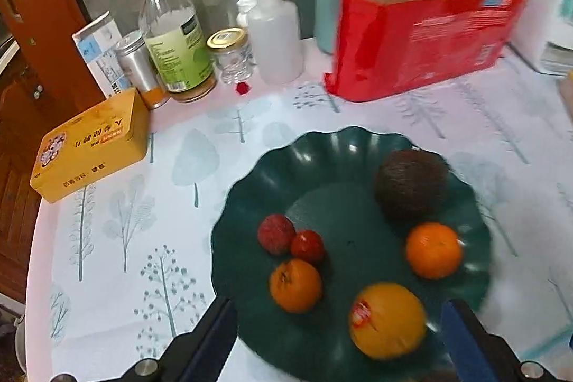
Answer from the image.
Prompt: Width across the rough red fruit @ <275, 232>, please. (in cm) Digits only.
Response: 3

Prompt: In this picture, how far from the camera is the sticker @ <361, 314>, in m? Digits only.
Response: 0.21

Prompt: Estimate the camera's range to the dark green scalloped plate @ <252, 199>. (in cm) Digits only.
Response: 30

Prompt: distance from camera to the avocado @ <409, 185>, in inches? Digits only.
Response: 10

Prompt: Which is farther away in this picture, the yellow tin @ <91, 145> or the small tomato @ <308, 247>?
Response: yellow tin

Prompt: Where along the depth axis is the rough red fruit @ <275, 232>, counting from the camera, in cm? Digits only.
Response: 27

